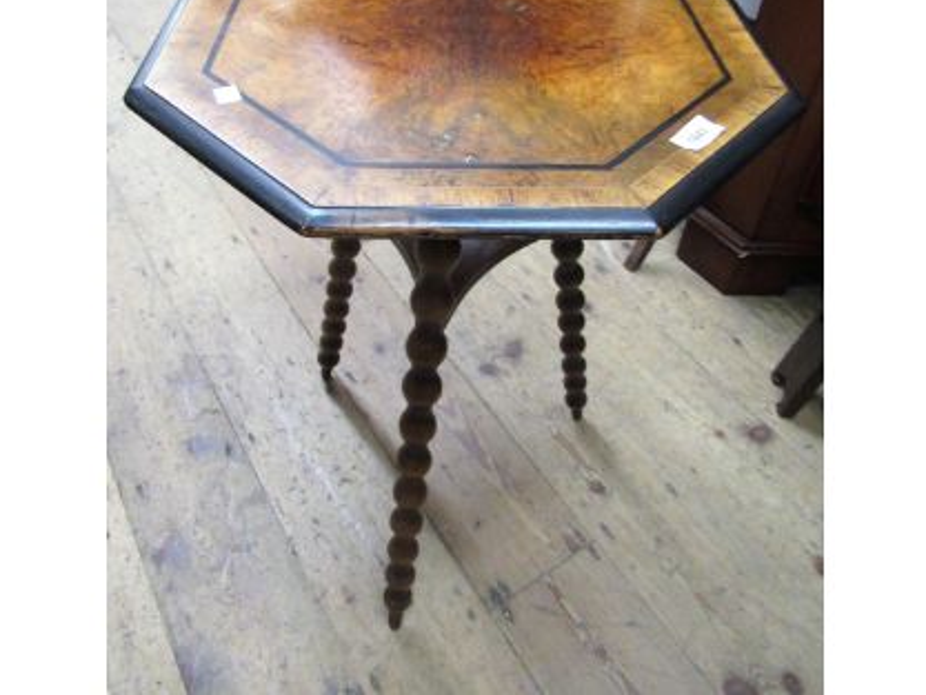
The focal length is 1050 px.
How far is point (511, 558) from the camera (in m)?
1.22
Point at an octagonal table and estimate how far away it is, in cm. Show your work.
Position in the image: (458, 114)
Edges: (132, 107), (791, 114)
Size in the image = sqrt((791 - 132)^2 + (114 - 107)^2) = 659 px
Actual size: about 57.0 cm
Distance from the camera = focal length * actual size / size in the image = 1050 * 57.0 / 659 = 90.8 cm
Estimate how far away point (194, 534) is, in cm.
122.1
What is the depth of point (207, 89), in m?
0.88
